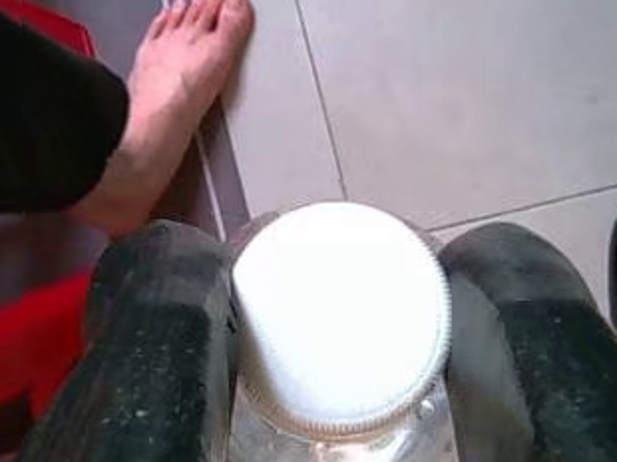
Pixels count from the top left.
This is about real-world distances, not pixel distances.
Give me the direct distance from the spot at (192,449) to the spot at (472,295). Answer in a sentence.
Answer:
The Euclidean distance from the spot at (192,449) to the spot at (472,295) measures 4.0 cm.
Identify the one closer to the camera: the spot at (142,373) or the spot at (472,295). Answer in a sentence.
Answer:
Measured from the camera, the closer of the spot at (142,373) and the spot at (472,295) is the spot at (142,373).
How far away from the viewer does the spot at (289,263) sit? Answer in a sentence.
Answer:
From where the picture was taken, the spot at (289,263) is about 9.8 cm away.
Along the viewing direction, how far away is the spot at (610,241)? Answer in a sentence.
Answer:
The camera is separated from the spot at (610,241) by 62.3 cm.
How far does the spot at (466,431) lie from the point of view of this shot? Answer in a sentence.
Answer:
The camera is separated from the spot at (466,431) by 8.9 cm.
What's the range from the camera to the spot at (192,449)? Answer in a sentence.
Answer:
The spot at (192,449) has a depth from the camera of 6.1 cm.
